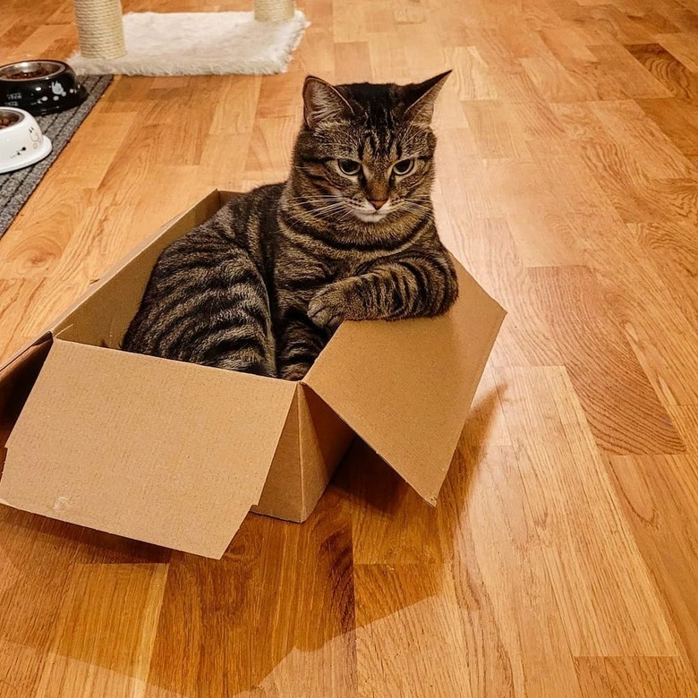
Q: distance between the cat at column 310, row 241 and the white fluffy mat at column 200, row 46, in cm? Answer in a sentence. The real-world distance between the cat at column 310, row 241 and the white fluffy mat at column 200, row 46 is approximately 121.8cm.
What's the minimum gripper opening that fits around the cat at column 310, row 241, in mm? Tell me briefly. The width of the cat at column 310, row 241 is 163mm.
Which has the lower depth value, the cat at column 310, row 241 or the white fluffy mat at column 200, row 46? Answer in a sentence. Of the cat at column 310, row 241 and the white fluffy mat at column 200, row 46, the camera is closer to the cat.
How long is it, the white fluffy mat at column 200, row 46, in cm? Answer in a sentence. The actual length of the white fluffy mat at column 200, row 46 is close to 43.3cm.
